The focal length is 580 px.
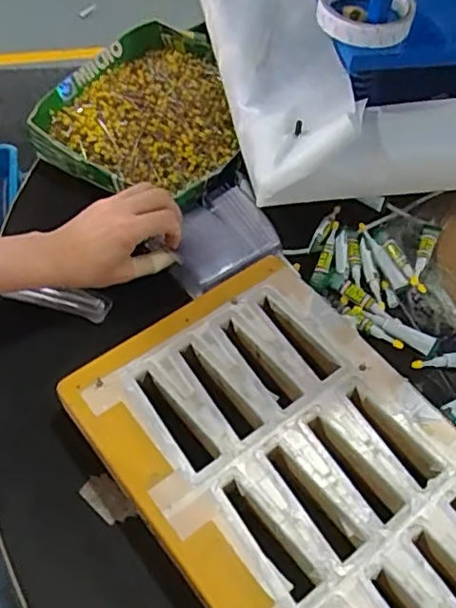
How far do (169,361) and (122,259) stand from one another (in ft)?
0.33

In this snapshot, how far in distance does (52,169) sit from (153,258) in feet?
0.66

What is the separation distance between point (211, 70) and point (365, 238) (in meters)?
0.30

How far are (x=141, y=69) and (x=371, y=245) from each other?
347 millimetres

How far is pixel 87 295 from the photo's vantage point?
1.778ft

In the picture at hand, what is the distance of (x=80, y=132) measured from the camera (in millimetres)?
650

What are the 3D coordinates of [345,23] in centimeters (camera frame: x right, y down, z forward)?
(10.3, -24.5, 52.1)

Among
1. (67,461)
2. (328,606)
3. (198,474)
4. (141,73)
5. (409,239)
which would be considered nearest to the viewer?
(328,606)

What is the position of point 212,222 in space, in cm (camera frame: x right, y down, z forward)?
(-1.5, -8.2, 59.6)

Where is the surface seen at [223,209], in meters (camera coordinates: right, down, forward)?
(-0.004, -0.095, 0.594)

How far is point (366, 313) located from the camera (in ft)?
1.80

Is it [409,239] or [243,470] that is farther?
[409,239]

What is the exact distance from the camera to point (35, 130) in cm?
64.0

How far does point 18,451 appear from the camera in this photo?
0.47m

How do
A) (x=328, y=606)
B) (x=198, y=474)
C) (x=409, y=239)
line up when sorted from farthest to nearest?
(x=409, y=239) > (x=198, y=474) > (x=328, y=606)

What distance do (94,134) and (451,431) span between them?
470 mm

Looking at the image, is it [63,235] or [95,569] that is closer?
[95,569]

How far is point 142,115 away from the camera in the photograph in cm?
66.1

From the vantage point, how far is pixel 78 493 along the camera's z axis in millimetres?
453

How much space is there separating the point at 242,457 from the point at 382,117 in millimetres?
372

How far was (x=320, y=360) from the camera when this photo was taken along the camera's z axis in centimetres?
51.0

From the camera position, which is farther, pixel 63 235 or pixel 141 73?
pixel 141 73

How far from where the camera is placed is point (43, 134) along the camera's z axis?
2.066 feet
